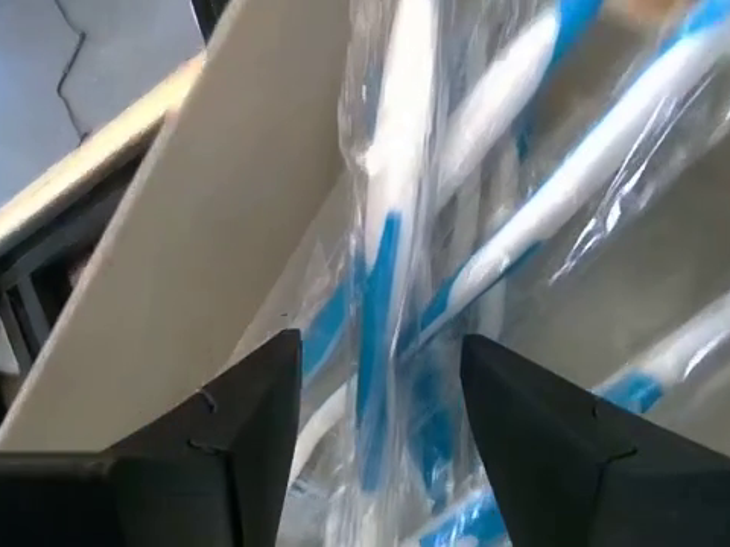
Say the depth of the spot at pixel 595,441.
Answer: approximately 0.063 m
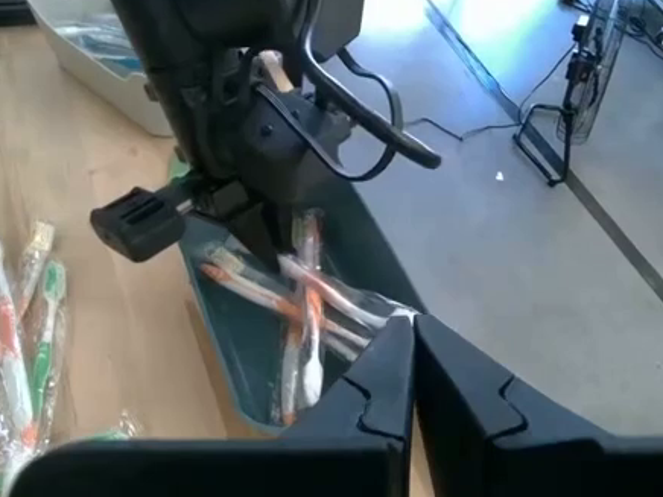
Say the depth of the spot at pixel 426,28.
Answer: approximately 2.242 m
